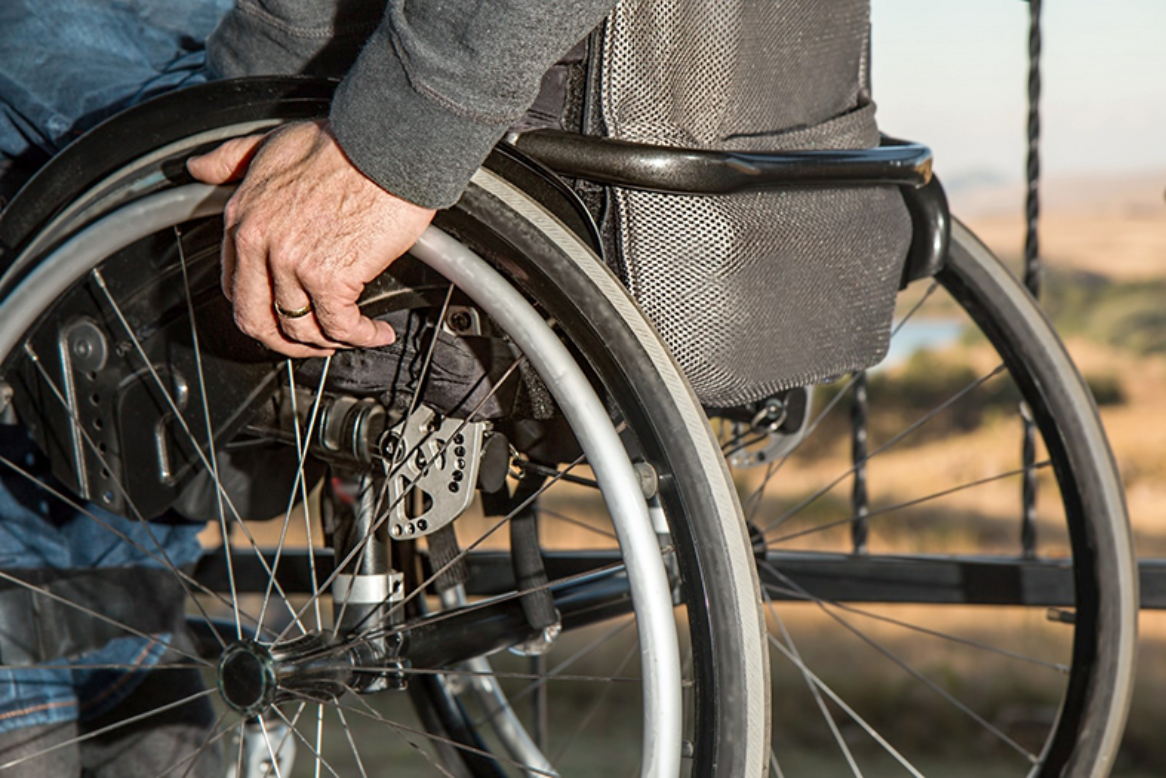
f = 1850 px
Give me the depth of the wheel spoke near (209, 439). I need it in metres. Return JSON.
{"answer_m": 0.942}
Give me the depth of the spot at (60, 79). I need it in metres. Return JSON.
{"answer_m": 1.014}
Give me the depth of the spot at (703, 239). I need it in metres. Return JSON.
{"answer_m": 0.839}
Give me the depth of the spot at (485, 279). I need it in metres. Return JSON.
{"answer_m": 0.818}
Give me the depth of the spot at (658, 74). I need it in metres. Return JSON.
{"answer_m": 0.826}
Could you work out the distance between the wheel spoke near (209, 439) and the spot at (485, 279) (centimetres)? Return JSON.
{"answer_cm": 20.6}
